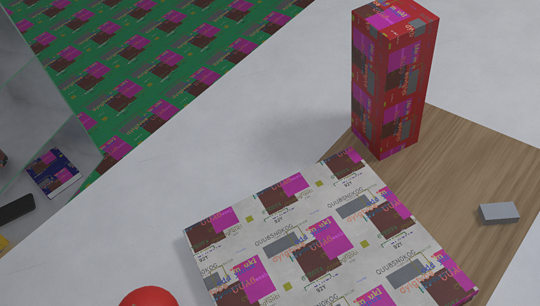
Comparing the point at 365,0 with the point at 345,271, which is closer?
the point at 345,271

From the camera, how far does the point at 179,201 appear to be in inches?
24.47

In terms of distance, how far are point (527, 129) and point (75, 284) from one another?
64.9 cm

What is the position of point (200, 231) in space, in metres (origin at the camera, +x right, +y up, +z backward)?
(-0.089, -0.100, -0.556)

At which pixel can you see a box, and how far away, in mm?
(325, 245), 519 mm

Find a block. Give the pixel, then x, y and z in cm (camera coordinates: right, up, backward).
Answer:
(498, 213), at (27.6, -7.3, -52.7)

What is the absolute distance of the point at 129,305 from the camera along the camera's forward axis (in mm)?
461

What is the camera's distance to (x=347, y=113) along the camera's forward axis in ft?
2.249

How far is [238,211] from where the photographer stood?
56.8 centimetres

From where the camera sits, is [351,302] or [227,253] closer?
[351,302]

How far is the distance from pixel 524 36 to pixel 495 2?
0.108 metres

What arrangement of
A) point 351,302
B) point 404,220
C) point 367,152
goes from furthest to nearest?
1. point 367,152
2. point 404,220
3. point 351,302

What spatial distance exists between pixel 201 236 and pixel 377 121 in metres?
0.270

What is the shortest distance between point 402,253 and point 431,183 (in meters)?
0.127

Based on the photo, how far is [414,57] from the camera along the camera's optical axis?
0.498 m

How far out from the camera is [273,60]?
798mm

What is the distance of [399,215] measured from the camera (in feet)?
1.744

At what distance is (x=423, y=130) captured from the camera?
0.642 meters

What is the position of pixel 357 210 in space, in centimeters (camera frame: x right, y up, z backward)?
(10.9, -7.2, -54.4)
